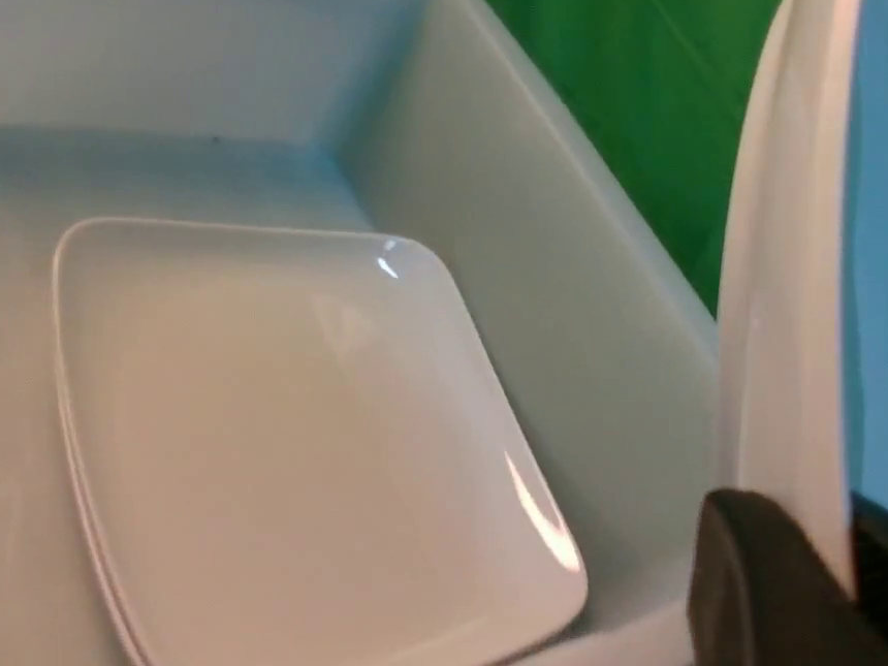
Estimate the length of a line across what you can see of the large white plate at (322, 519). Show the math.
Real size ≈ 22.3 cm
Edges: (68, 442), (525, 442)
Apparent size = 525 - 68 = 457 px
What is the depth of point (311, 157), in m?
0.581
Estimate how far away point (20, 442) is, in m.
0.369
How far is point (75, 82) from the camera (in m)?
0.478
